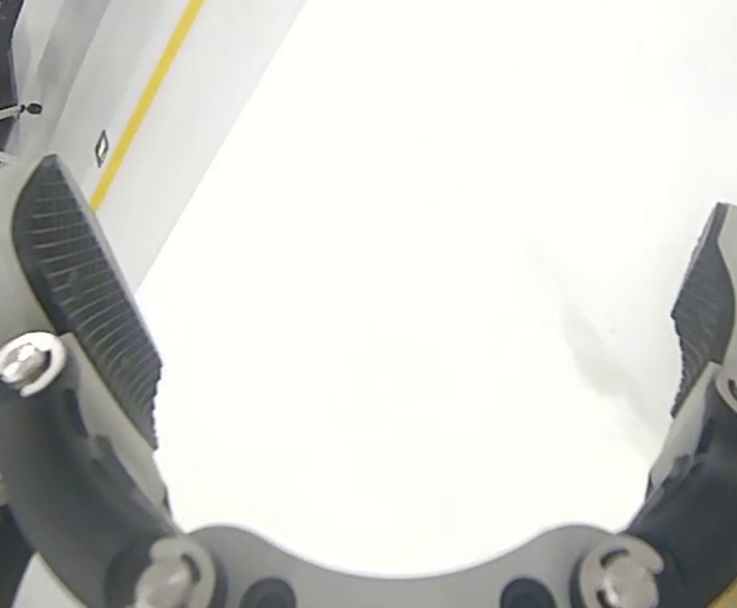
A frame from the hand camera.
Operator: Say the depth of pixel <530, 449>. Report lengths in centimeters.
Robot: 25.4 cm
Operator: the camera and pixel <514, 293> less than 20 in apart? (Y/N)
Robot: Y
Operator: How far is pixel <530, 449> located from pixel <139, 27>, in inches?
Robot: 99.2 in
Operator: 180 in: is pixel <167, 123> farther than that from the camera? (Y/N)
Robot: N
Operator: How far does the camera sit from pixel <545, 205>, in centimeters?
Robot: 24.1 cm
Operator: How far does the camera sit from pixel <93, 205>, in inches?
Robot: 101.3 in
